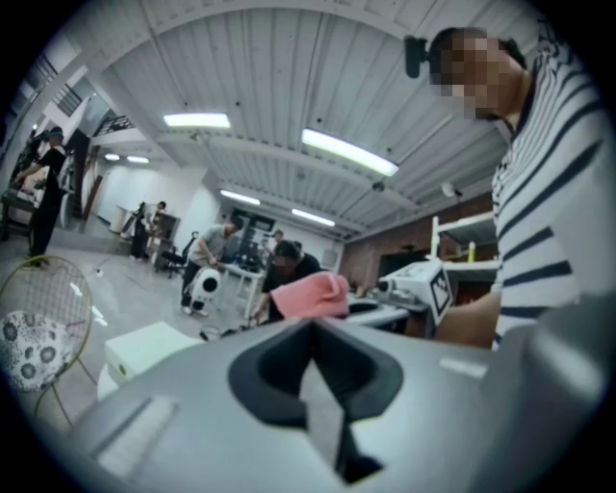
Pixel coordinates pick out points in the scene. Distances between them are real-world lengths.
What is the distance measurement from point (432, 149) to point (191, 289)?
3.479 meters

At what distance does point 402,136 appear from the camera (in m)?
1.340

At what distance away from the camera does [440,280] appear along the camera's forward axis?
14.9cm

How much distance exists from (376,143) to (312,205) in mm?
2425

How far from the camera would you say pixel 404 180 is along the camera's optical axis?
6.610ft

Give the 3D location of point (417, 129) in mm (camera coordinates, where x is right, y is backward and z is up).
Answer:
(1234, -1170, 1356)

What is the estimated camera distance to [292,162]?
213.0cm

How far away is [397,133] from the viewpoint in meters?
1.335

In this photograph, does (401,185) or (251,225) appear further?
(251,225)

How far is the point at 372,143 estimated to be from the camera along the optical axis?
161.7 cm

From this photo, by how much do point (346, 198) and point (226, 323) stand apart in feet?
10.502

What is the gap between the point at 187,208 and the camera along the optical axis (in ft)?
8.800

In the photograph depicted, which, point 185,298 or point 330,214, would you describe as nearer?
point 185,298

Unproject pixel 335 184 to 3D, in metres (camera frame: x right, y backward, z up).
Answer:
(0.502, -2.712, 1.236)

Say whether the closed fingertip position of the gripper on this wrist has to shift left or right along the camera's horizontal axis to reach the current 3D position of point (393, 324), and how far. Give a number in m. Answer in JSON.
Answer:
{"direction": "right", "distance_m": 0.082}

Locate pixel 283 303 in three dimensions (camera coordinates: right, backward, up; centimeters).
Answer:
(-2.9, -15.0, -6.2)

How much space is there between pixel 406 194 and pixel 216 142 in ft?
11.471

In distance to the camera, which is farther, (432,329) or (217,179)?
(217,179)

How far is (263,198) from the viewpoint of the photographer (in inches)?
146.08

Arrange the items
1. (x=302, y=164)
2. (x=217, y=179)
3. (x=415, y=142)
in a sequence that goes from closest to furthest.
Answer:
(x=415, y=142) → (x=302, y=164) → (x=217, y=179)

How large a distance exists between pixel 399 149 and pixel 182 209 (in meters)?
4.280

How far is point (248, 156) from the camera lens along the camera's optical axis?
2.421m

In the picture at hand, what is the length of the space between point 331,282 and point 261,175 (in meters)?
3.473

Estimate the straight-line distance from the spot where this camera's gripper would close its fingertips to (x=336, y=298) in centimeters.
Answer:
3.7

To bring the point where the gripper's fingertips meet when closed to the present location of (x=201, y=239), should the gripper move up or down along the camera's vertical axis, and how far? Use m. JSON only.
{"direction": "up", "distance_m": 0.144}

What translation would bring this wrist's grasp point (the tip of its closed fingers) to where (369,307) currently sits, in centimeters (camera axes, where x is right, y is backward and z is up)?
(7.5, -7.8, -3.2)

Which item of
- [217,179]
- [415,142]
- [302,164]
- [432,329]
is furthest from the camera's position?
[217,179]
